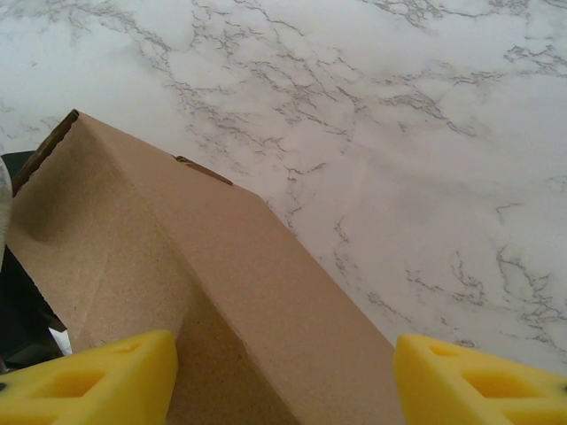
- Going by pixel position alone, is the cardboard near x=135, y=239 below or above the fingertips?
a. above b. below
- a
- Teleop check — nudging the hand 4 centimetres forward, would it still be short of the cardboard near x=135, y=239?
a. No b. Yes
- a
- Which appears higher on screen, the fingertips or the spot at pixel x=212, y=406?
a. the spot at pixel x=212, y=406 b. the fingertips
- b
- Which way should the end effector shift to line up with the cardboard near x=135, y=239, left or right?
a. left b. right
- a
